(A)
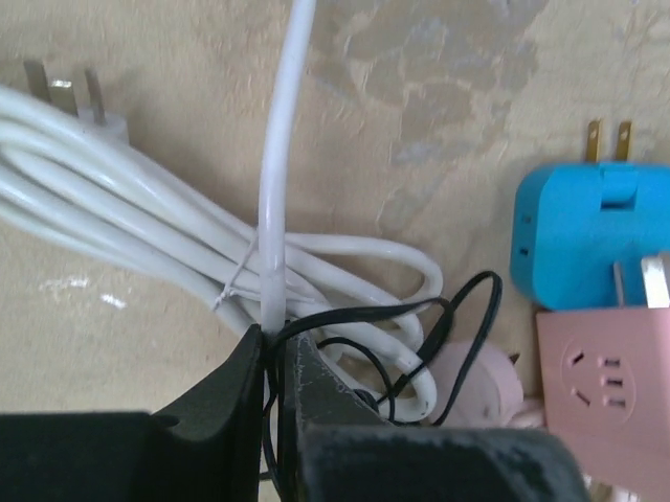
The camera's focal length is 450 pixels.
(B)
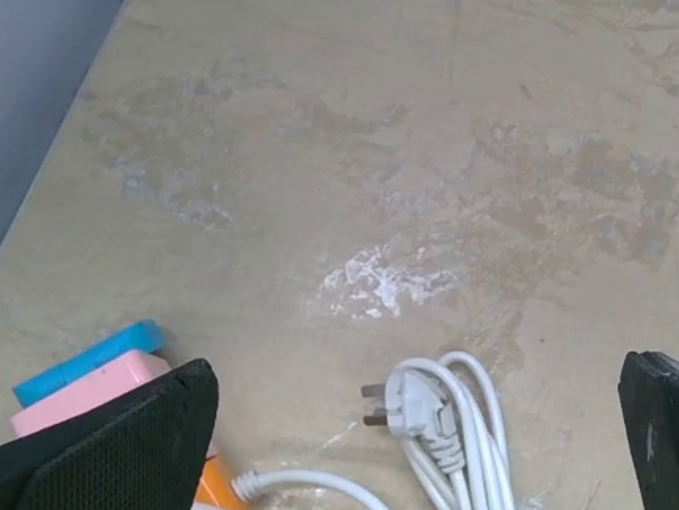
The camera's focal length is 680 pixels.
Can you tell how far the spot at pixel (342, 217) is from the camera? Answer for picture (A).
It's 6.9 inches away.
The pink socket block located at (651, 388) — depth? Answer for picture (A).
About 5.4 inches from the camera.
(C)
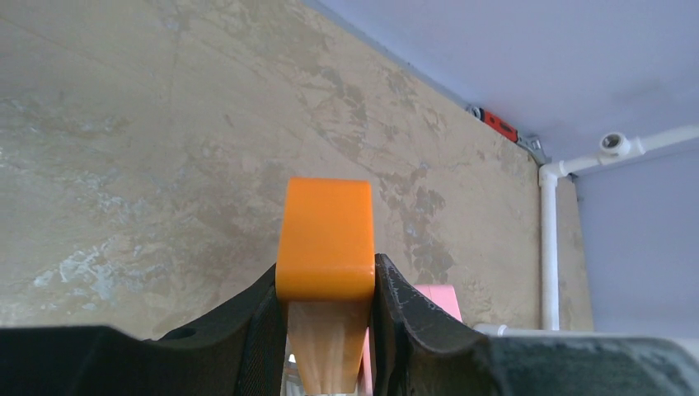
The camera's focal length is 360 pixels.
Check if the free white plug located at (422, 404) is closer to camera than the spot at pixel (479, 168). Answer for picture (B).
yes
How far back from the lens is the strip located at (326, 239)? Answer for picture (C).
About 4.4 inches.
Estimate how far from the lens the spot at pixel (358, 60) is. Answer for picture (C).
The depth is 18.2 inches.
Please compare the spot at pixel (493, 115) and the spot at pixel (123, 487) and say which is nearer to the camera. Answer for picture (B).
Looks like the spot at pixel (123, 487).
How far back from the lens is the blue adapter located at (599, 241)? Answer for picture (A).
6.9 inches.
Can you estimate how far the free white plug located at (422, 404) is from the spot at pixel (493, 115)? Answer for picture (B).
Approximately 8.2 inches.
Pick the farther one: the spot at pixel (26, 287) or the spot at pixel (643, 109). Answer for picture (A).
the spot at pixel (643, 109)
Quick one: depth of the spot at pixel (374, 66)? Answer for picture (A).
I'd estimate 6.6 inches.
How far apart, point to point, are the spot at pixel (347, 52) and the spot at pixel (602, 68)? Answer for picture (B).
Somewhere around 7.0 inches.
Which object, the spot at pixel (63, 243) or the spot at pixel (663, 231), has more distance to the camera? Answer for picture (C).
Probably the spot at pixel (663, 231).
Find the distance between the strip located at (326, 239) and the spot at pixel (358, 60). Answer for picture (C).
Somewhere around 15.8 inches.
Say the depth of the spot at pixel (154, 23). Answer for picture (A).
That's 6.0 inches.
